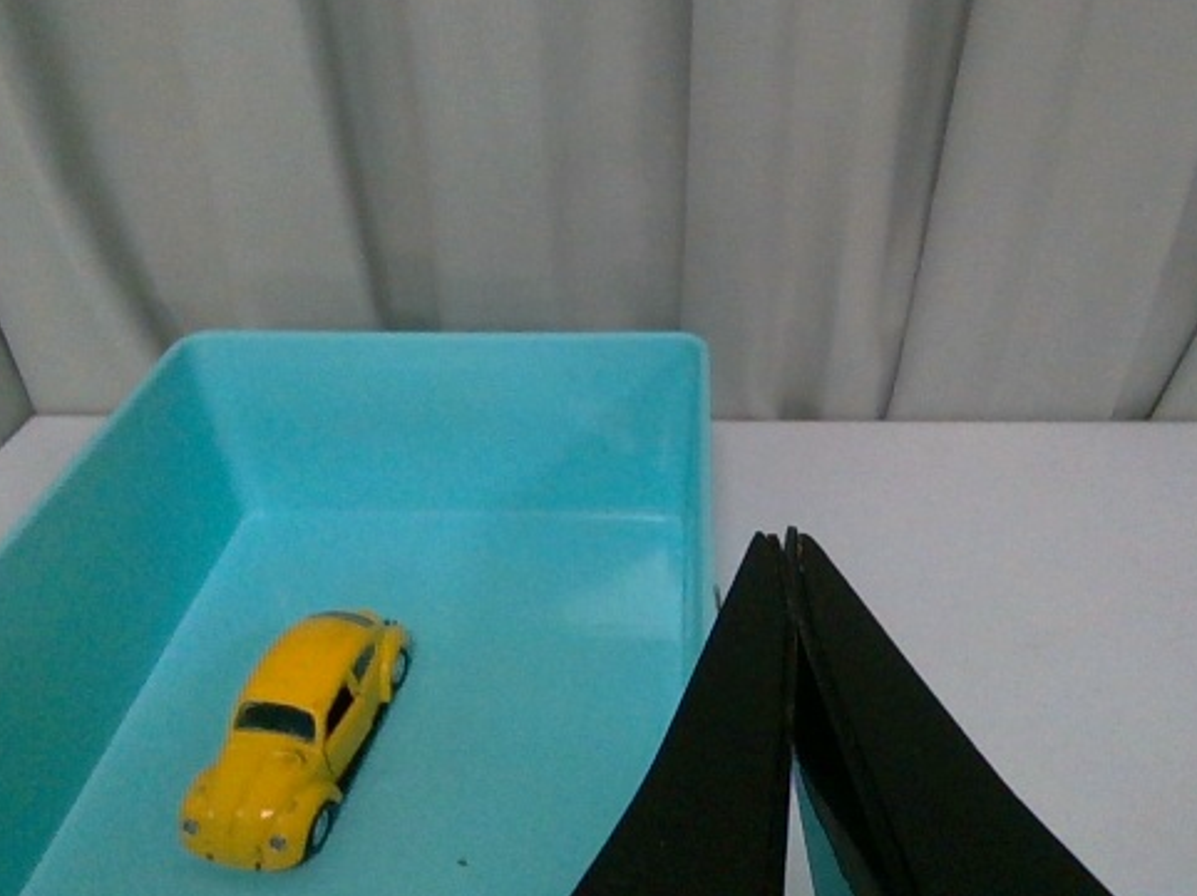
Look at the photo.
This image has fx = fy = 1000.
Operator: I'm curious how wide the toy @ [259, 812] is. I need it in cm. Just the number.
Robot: 4.6
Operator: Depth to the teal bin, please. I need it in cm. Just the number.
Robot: 49.3
